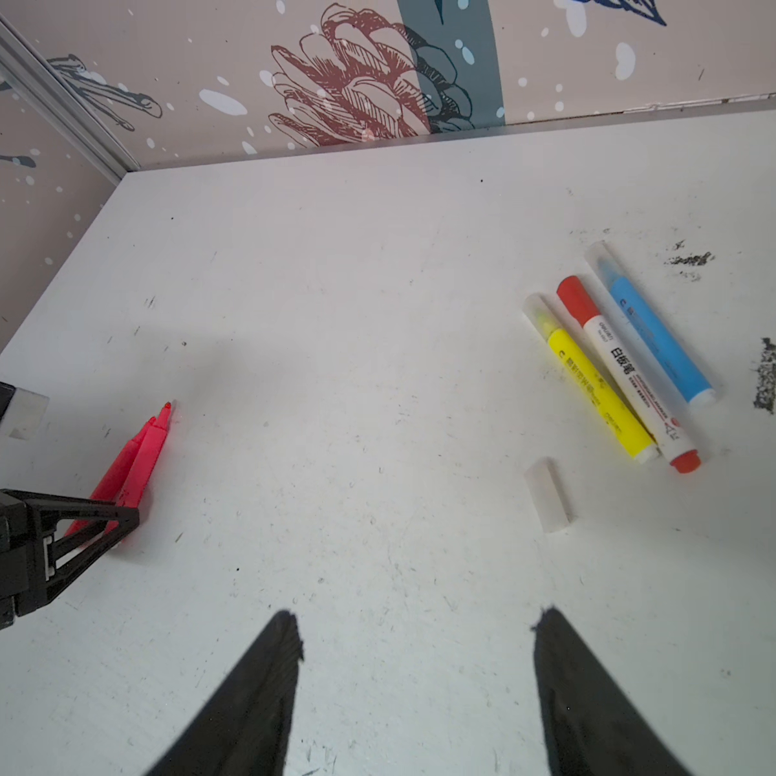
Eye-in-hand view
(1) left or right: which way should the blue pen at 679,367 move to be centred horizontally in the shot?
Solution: Left.
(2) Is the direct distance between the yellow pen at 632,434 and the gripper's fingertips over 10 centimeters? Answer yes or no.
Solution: Yes.
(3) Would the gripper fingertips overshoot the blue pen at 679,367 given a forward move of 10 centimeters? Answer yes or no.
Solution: No.
